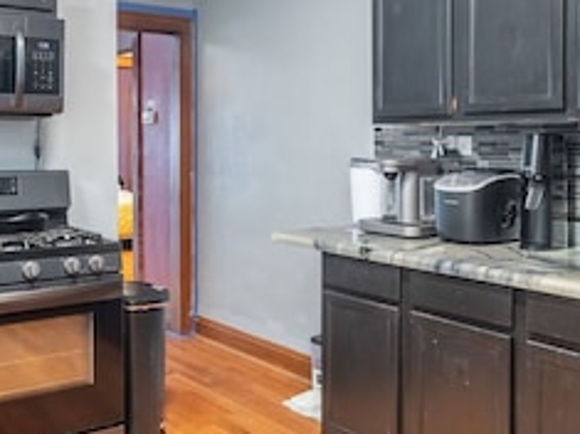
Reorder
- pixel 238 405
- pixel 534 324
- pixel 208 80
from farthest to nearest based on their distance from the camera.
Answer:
pixel 208 80 → pixel 238 405 → pixel 534 324

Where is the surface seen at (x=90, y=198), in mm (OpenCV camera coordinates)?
(-963, -94, 3568)

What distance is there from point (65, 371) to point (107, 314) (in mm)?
260

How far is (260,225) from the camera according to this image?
449 cm

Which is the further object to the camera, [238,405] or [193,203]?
[193,203]

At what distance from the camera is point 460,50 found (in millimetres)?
2867

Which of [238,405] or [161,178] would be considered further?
[161,178]

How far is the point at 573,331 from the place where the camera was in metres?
2.29

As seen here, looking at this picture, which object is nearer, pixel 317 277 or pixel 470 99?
pixel 470 99

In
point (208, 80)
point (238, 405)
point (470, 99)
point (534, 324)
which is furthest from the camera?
point (208, 80)

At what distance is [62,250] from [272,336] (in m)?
1.89

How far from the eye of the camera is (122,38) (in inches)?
243

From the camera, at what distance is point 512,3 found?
268 centimetres

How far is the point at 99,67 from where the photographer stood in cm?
355

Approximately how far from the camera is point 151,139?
17.4 ft

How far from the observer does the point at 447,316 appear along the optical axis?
104 inches

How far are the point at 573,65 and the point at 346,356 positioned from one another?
4.40 feet

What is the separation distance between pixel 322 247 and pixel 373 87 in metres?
0.76

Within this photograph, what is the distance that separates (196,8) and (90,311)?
8.61 ft

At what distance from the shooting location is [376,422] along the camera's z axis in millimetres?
2907

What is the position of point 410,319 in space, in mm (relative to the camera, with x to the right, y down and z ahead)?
(418, 354, 2758)

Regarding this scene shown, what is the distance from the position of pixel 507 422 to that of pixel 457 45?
1.35 m

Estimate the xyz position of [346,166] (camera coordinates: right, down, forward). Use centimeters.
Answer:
(28, -27, 390)
